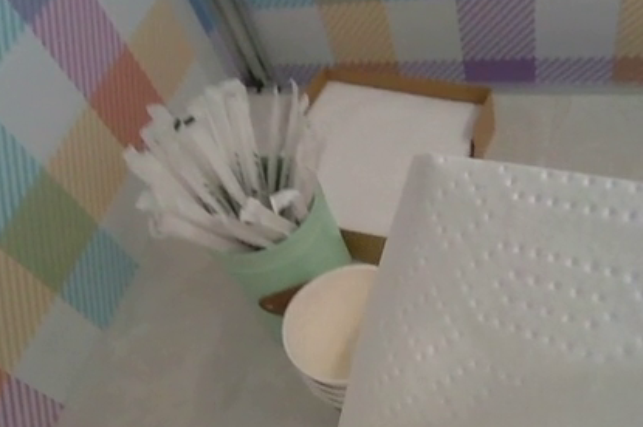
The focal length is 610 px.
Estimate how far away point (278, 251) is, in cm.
45.5
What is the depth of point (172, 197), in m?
0.43
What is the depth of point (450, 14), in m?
0.71
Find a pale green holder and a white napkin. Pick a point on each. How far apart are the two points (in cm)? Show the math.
Pale green holder: pixel (315, 249), depth ~ 47.8 cm
White napkin: pixel (584, 344), depth ~ 5.6 cm
Gap in the image plane ~ 5.8 cm
Depth gap = 47.8 - 5.6 = 42.2 cm
Total distance = sqrt(gap in the image plane**2 + depth gap**2) = sqrt(5.8**2 + 42.2**2) = 42.6 cm
